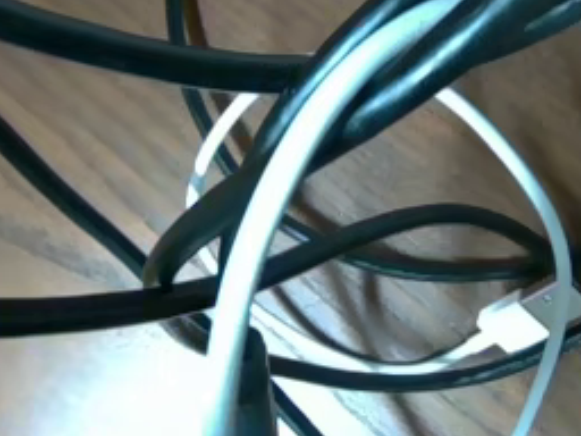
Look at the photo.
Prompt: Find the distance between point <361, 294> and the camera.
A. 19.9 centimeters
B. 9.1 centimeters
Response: A

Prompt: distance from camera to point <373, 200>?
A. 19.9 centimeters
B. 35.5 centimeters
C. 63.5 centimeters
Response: A

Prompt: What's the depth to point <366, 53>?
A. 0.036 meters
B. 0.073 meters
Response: B

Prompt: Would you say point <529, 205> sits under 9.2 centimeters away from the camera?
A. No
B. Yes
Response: A

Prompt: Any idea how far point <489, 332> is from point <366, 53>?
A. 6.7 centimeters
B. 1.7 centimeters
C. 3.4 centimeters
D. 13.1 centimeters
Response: D

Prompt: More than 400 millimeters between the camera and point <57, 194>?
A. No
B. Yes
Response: A

